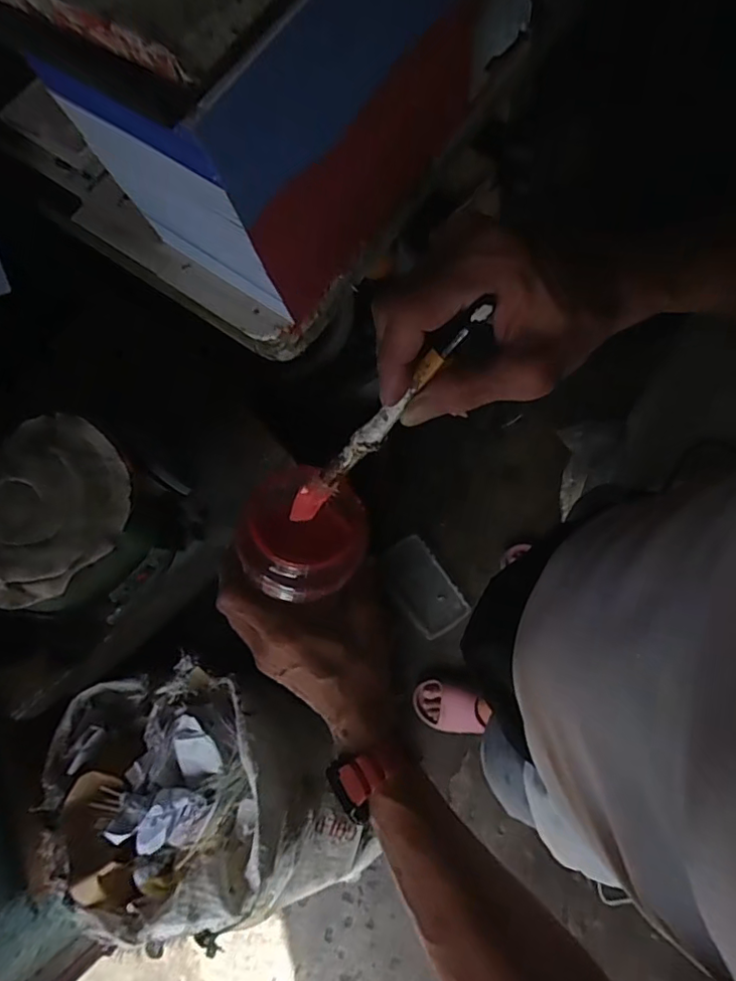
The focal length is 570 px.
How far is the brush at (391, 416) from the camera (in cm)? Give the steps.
Edges: (493, 303), (291, 519)
Real size parallel to the image plane ~ 14.6 cm
Apparent size = sqrt((493 - 291)**2 + (519 - 303)**2) = 296 px
Depth = focal length * real size / apparent size = 570 * 14.6 / 296 = 28.1 cm
